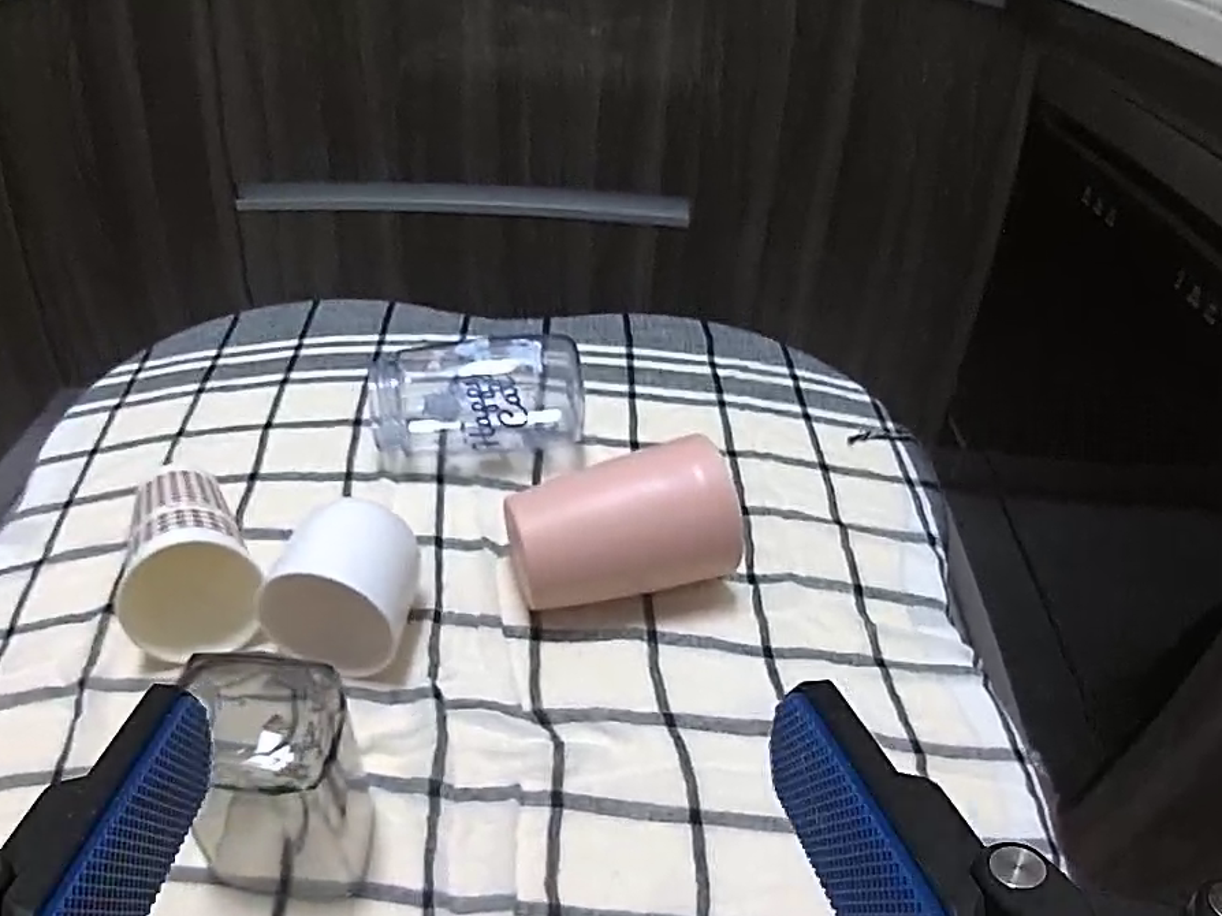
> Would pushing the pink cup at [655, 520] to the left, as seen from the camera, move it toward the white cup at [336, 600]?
yes
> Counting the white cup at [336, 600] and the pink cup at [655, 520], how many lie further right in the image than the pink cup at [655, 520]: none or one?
none
